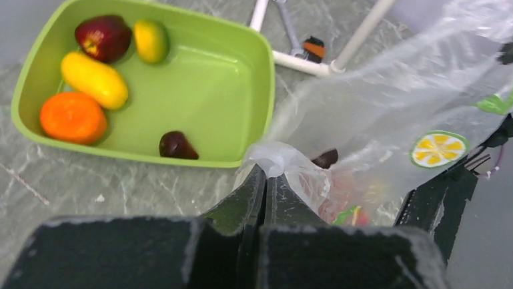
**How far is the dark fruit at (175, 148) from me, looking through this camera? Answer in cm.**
44.7

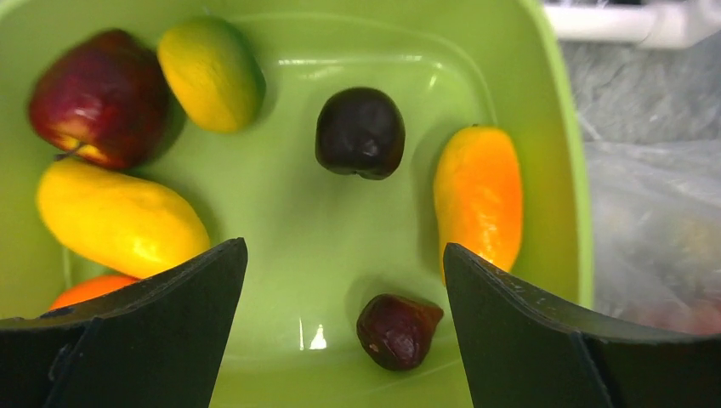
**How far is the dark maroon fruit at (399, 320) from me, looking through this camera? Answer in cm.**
23.6

